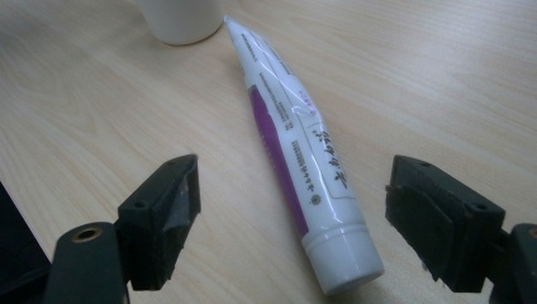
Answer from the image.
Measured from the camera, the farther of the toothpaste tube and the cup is the cup.
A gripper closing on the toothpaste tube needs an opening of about 3.3 cm.
